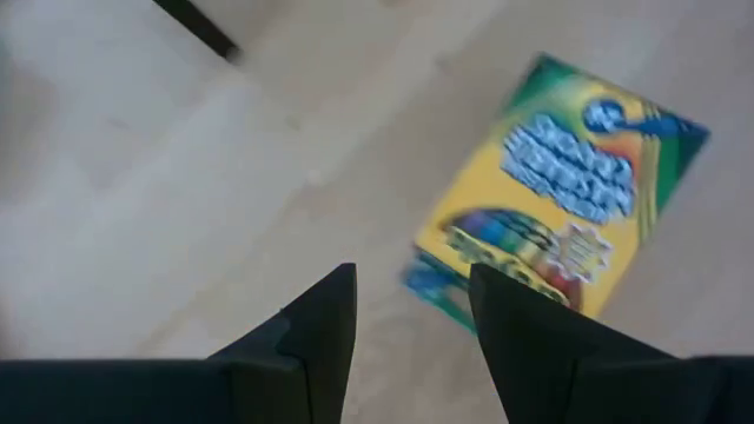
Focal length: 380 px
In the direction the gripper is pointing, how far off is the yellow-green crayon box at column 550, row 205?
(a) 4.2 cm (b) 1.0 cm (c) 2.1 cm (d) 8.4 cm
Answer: a
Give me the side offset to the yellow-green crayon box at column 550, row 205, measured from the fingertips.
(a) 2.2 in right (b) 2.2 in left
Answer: a
